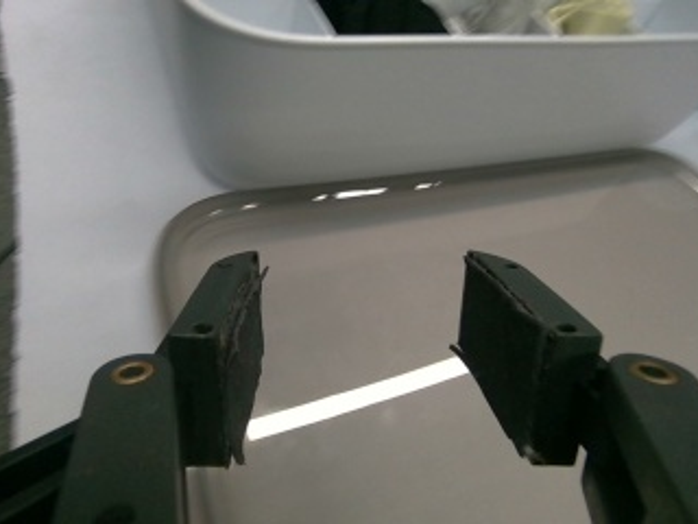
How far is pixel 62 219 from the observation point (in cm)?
17.5

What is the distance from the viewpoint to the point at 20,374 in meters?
0.139

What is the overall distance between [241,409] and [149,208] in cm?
13.2

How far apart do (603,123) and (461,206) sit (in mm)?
91

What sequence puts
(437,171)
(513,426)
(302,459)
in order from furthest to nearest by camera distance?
(437,171) → (302,459) → (513,426)

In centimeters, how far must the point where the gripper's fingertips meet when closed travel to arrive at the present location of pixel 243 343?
3.7

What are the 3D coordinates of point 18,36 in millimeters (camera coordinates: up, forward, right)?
(115, 228, -169)

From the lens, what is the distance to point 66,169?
0.620 feet

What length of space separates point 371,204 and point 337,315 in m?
0.062

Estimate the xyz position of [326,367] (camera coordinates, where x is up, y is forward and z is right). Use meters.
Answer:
(-0.038, 0.168, -0.008)

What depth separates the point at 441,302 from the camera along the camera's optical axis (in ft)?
0.648

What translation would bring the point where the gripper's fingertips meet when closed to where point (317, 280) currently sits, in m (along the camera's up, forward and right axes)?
(0.000, 0.074, -0.014)

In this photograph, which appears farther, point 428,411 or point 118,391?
point 428,411

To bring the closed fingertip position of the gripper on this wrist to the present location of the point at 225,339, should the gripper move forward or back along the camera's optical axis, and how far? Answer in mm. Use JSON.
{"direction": "back", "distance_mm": 40}

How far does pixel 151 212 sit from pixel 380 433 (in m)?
0.122

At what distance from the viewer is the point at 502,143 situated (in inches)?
9.27

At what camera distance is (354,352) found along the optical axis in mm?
174

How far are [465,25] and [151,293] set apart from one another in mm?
223

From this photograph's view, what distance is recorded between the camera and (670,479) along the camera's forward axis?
5.3 cm

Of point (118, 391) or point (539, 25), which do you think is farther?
point (539, 25)

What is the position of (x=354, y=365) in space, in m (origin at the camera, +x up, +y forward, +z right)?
(-0.037, 0.171, 0.002)

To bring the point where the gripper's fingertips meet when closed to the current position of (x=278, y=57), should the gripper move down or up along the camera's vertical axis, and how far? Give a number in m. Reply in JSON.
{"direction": "up", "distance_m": 0.071}

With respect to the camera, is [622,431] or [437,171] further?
[437,171]

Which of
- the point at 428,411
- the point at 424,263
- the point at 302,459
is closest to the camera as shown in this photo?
the point at 302,459

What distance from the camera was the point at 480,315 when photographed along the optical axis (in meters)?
0.096

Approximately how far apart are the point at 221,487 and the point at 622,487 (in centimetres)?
11.0

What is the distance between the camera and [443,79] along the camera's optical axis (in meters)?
0.180
